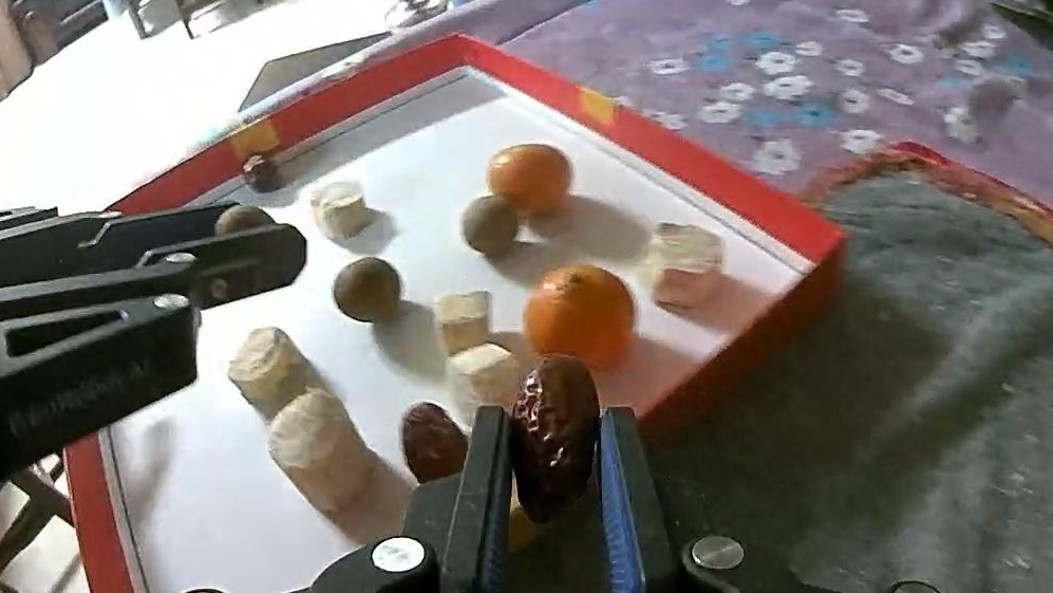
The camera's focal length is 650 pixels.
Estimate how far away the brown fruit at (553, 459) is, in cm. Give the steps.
Physical size: about 3.1 cm
Opposite edges: (551, 520), (557, 356)
Apparent size = sqrt((557 - 551)^2 + (520 - 356)^2) = 164 px
Distance = focal length * physical size / apparent size = 650 * 3.1 / 164 = 12.3 cm
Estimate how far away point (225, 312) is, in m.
0.253
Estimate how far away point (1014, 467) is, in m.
0.164
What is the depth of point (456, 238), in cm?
26.5
